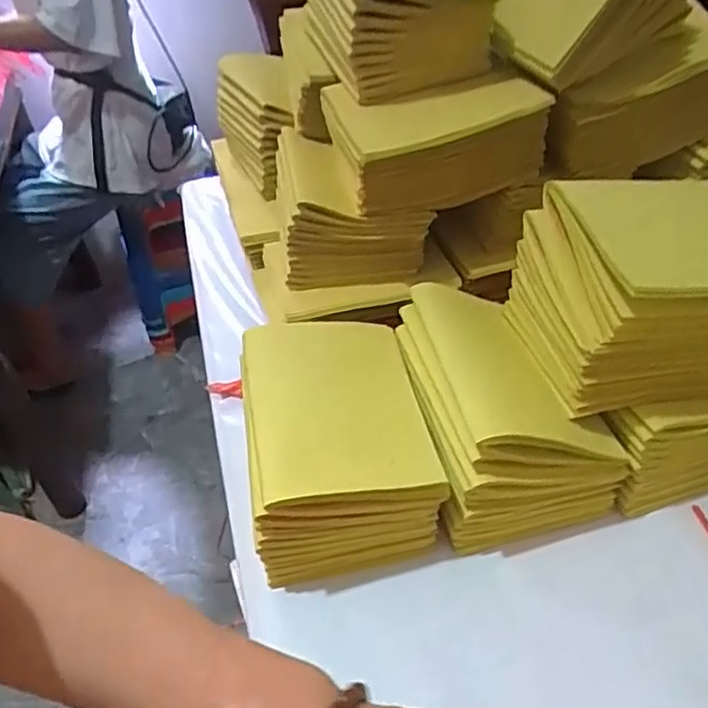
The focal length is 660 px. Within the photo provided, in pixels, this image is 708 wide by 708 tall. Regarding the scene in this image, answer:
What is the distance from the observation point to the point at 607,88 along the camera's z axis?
519 millimetres

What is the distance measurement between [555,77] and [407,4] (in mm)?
124

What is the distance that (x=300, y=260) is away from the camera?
57.6 centimetres

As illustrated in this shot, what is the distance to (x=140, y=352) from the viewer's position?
7.138 feet

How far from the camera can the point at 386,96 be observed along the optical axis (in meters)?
0.549

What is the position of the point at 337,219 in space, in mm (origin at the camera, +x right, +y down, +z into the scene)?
(-14, -111, 547)

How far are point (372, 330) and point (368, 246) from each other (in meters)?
0.091

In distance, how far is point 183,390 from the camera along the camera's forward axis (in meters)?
1.959

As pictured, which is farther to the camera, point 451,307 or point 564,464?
point 451,307

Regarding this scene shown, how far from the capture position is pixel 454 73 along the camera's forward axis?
0.541 metres

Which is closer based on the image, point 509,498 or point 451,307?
point 509,498

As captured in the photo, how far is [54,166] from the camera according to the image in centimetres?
159.7

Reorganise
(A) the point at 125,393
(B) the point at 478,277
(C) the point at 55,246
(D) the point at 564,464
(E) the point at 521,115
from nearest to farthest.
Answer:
(D) the point at 564,464 → (E) the point at 521,115 → (B) the point at 478,277 → (C) the point at 55,246 → (A) the point at 125,393

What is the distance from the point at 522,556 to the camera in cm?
45.6

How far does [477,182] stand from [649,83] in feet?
0.498

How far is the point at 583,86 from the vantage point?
0.514m

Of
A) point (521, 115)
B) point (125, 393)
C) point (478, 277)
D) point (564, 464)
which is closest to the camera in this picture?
point (564, 464)

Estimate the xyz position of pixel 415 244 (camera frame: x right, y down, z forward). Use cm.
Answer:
(5.4, -9.6, 58.0)

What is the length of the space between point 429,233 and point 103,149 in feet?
4.242

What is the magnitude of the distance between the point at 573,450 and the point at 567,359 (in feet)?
0.189

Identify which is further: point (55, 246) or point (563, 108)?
point (55, 246)

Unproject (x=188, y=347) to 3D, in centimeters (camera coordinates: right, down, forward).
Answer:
(-52.6, -2.1, 210.9)

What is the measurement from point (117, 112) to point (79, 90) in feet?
0.406
